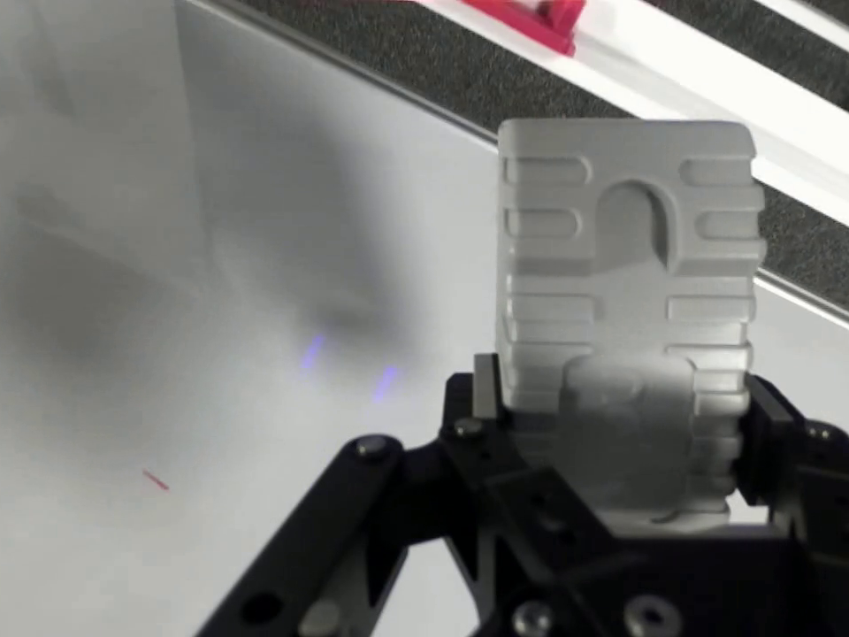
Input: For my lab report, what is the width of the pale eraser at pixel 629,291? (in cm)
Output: It measures about 5.6 cm.
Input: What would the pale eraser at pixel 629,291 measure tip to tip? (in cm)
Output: 9.4 cm.
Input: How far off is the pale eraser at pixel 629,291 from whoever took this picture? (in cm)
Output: Depth: 13.4 cm.
